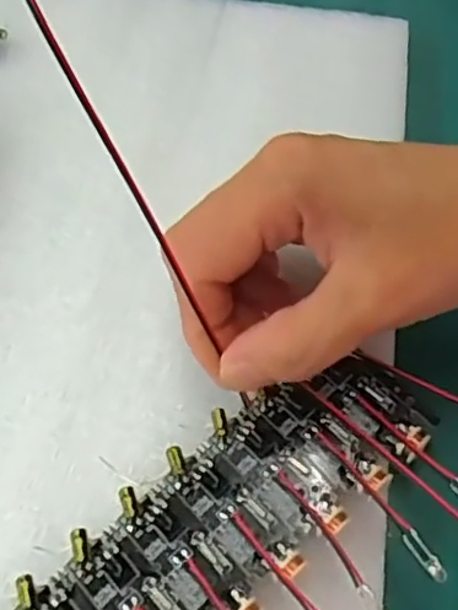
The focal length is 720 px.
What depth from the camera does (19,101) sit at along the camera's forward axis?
0.904 feet

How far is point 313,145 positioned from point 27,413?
11.1 cm

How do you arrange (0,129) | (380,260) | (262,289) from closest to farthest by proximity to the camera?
(380,260)
(262,289)
(0,129)

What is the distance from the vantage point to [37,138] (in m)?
0.266

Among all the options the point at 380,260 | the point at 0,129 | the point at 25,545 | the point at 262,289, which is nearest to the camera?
the point at 380,260

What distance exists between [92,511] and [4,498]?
2.5 cm

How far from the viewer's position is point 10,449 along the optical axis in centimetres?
20.7

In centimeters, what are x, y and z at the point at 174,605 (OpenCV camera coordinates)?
(-1.3, 7.3, 18.2)

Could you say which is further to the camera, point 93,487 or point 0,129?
point 0,129

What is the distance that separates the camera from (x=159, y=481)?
0.651ft

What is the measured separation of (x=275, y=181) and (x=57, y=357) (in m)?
0.091

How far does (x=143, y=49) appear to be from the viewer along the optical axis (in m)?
0.288

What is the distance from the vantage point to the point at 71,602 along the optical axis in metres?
0.184

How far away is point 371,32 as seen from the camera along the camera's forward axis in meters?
0.292

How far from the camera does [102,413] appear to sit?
212 mm

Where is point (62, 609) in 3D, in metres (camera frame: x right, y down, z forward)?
(-0.040, 0.073, 0.183)

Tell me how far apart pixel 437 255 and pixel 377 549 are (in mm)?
79

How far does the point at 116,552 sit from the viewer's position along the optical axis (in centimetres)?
18.9

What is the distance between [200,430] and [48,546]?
48 millimetres

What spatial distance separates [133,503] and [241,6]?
21.3 centimetres

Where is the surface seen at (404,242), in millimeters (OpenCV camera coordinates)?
(42, -15, 170)

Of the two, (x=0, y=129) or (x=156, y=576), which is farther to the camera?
(x=0, y=129)

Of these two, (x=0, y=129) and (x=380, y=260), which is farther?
(x=0, y=129)
